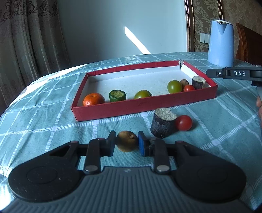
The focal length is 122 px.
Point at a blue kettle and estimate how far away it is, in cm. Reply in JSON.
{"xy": [221, 43], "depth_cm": 38.4}
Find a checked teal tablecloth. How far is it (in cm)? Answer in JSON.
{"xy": [41, 124], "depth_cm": 22.4}
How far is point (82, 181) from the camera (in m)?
0.05
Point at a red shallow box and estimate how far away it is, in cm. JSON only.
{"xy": [144, 107], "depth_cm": 22.0}
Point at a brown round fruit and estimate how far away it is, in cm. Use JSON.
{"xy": [127, 143], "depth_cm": 13.7}
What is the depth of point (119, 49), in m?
1.10
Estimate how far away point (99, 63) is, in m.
0.59
